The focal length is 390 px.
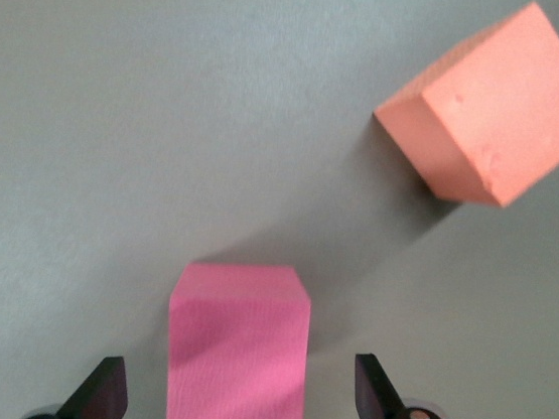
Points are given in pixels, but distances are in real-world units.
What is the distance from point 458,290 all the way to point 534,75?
125 millimetres

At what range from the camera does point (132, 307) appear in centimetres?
21.7

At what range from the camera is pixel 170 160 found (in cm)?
21.2

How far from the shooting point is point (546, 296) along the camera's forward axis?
23.9 centimetres

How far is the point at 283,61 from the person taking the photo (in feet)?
0.69

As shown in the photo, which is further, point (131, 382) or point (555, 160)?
point (131, 382)

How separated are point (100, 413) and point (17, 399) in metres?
0.14

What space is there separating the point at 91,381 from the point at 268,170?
133 mm

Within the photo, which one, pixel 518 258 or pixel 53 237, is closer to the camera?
pixel 53 237

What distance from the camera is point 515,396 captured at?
24.4 cm

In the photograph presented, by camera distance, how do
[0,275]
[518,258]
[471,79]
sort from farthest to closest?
[518,258], [0,275], [471,79]

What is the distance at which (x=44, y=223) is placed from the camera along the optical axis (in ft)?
0.69

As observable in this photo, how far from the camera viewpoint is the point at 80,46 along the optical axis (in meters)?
0.20

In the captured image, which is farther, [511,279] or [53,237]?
[511,279]

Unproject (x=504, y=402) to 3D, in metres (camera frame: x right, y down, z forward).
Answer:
(0.140, 0.121, 0.244)

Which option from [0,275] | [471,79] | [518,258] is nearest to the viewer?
[471,79]

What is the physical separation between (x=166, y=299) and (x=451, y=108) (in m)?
0.17

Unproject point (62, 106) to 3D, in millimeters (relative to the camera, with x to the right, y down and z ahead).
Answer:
(-116, -55, 204)

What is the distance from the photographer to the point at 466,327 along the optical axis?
0.24m

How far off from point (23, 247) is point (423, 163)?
0.22 m

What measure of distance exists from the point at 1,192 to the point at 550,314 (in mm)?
327

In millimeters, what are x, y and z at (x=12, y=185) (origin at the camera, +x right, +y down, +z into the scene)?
(-145, -13, 205)

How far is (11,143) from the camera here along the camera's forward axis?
0.667 ft
